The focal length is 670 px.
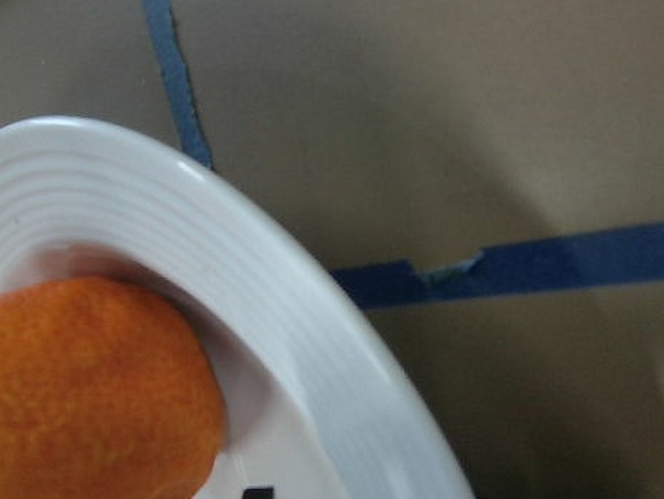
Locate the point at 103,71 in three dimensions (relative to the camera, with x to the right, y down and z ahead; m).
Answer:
(-0.062, -0.048, 0.183)

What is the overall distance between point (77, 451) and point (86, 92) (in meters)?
0.104

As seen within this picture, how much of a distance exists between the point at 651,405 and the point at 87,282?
0.405 ft

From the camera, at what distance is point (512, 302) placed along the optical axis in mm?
127

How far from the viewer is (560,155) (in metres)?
0.116

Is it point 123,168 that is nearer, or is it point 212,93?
point 123,168

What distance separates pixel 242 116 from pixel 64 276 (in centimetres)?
6.4

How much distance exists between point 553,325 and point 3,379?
0.355 feet

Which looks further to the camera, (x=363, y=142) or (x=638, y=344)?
(x=363, y=142)

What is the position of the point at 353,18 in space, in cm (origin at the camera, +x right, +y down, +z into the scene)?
(0.4, -4.5, 13.3)

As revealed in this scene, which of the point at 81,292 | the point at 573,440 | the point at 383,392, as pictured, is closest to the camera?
the point at 383,392

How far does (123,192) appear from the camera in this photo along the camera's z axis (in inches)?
5.34

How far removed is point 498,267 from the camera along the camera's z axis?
127 millimetres

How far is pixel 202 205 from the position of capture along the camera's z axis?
4.75 inches

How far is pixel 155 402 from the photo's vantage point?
0.474 feet

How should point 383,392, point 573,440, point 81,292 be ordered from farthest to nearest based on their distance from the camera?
point 81,292, point 573,440, point 383,392

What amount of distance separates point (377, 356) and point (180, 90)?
0.094 m

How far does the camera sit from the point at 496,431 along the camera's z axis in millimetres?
135

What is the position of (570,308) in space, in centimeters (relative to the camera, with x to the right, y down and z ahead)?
(4.3, 1.1, 12.1)

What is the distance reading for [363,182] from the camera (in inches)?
5.53

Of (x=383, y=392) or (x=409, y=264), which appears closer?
(x=383, y=392)

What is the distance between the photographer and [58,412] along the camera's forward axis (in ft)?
0.436
